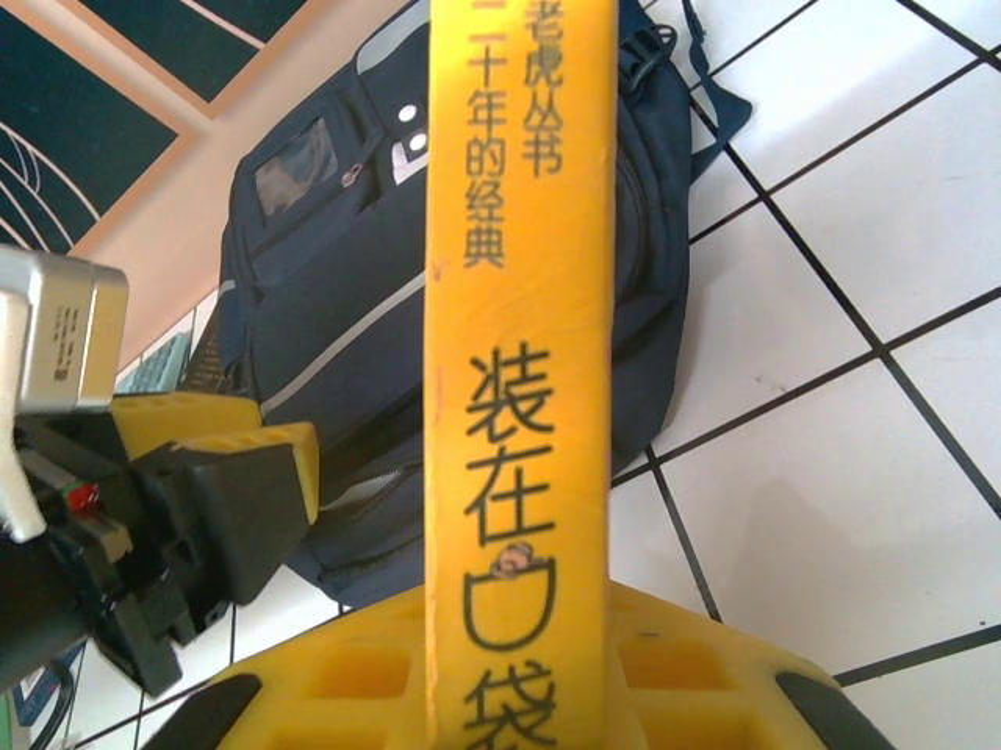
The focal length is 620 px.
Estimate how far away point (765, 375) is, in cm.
26.1
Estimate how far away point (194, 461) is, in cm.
19.7
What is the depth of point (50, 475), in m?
0.18
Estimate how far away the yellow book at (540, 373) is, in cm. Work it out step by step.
Physical span ≈ 1.5 cm
Opposite edges: (426, 372), (609, 375)
Span in the image = √((609 - 426)² + (375 - 372)²) = 183 px
Distance = focal length × physical span / span in the image = 620 × 1.5 / 183 = 5.1 cm
